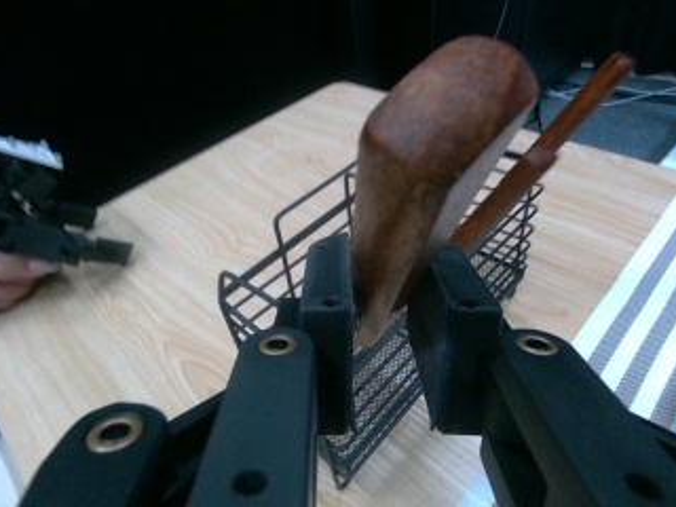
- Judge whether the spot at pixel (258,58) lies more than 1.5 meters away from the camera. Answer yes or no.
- no
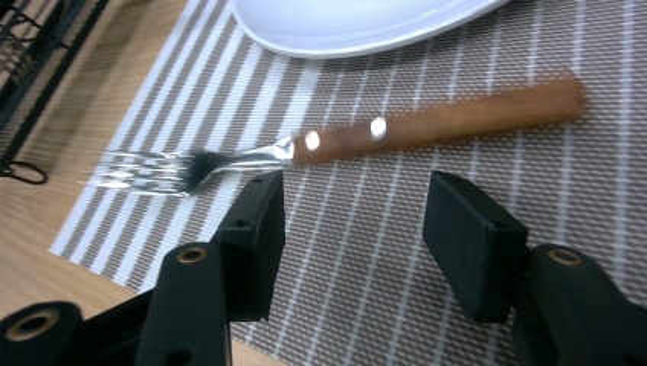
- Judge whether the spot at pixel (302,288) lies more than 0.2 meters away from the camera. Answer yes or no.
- no
